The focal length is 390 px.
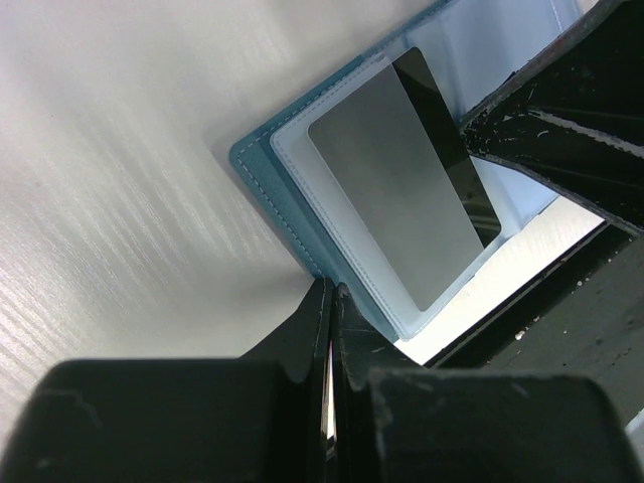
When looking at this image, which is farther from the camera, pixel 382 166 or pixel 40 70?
pixel 382 166

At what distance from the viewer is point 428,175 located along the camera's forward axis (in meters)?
0.149

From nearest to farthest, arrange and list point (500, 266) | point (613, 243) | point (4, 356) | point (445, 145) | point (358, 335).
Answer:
point (358, 335) → point (4, 356) → point (445, 145) → point (500, 266) → point (613, 243)

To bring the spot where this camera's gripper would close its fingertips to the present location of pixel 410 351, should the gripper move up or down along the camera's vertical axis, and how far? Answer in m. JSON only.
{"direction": "down", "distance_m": 0.030}

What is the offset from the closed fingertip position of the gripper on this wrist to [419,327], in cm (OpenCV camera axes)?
(3.7, 1.6, 1.1)

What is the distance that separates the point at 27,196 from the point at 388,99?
0.117m

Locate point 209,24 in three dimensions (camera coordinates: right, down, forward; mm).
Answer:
(-36, -66, 119)

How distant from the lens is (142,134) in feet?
0.388

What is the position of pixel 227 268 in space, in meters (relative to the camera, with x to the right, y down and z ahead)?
(-0.034, 0.009, 0.137)

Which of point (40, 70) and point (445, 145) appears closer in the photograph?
point (40, 70)

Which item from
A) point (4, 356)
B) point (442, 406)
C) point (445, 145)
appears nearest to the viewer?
point (442, 406)

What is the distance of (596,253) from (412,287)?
5.00 inches

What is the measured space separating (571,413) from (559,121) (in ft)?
0.364

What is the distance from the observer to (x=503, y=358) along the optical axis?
19.8cm

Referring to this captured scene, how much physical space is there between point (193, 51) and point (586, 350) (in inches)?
9.58

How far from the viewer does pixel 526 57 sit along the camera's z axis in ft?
0.527

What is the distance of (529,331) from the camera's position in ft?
0.660

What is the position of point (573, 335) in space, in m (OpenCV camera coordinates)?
(0.135, 0.051, 0.214)

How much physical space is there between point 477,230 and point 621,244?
0.376ft

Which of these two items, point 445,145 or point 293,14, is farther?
point 445,145

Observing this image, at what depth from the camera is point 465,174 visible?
156 millimetres

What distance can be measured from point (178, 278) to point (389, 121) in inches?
3.58

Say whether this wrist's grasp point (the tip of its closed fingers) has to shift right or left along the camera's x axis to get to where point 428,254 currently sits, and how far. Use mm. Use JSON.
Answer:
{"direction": "right", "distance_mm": 39}

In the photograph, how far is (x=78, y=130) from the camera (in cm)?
11.2

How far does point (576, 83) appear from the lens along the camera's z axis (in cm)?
10.7

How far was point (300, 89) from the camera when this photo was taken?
13.3 cm

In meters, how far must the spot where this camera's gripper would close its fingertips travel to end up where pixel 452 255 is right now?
0.053
